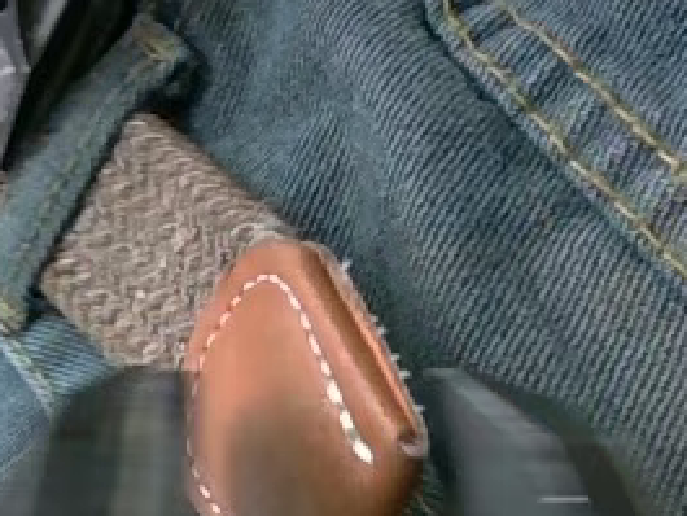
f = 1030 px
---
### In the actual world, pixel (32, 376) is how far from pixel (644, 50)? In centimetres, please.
9.6 cm

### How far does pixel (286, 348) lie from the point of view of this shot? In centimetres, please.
9.8 cm

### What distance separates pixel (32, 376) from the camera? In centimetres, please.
15.1 cm

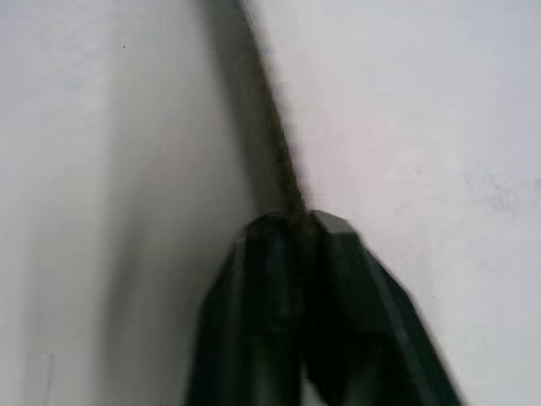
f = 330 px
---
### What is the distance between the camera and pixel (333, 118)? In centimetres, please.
12.0 cm

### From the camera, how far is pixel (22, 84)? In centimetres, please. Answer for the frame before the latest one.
14.3 cm

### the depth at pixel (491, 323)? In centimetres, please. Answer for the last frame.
10.6 cm

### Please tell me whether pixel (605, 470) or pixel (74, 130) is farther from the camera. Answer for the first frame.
Pixel (74, 130)

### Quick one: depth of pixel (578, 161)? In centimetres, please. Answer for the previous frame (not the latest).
11.7 cm

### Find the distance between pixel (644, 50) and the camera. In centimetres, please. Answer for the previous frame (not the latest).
12.1 cm

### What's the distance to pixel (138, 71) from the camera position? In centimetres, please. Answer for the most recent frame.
12.5 cm

